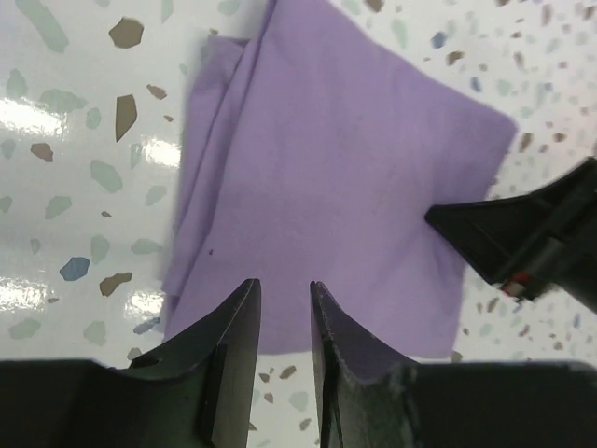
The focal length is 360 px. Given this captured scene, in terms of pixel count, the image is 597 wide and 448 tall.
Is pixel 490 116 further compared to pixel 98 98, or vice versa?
pixel 490 116

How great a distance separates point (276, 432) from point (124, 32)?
29.0 centimetres

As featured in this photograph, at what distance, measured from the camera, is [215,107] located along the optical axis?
227 millimetres

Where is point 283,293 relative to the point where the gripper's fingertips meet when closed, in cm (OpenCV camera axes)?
(-0.7, 2.3, 10.9)

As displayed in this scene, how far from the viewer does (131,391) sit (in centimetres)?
4.2

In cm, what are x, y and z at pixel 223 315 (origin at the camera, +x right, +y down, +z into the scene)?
(-2.3, 2.5, 10.2)

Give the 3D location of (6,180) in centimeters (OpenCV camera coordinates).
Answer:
(-15.4, -2.4, 18.5)

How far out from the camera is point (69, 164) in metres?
0.196

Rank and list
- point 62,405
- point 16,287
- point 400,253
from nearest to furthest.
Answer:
point 62,405
point 16,287
point 400,253

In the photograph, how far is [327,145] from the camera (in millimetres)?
259

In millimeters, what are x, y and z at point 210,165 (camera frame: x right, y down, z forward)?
(-59, -39, 229)

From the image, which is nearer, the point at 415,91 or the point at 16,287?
the point at 16,287

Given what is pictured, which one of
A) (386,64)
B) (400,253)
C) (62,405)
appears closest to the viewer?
(62,405)

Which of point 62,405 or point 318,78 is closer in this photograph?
point 62,405

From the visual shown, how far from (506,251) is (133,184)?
249 millimetres

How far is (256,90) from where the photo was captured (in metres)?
0.236

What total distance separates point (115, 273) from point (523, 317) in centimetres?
41.5

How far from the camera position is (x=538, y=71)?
360 mm

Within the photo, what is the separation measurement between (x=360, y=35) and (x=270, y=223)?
15.3 centimetres

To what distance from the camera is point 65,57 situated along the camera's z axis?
7.46 inches

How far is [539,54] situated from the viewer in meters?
0.358

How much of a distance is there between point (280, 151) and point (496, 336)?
315mm

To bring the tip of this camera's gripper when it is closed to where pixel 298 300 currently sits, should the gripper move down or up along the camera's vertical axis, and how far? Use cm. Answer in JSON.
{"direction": "down", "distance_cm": 2.8}

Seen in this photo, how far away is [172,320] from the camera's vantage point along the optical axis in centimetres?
22.9

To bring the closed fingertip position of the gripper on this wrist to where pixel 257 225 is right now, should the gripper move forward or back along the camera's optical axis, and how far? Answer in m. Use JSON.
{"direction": "forward", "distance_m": 0.095}

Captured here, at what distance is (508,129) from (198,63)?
0.290 m

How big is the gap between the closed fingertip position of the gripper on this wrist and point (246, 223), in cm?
10.0
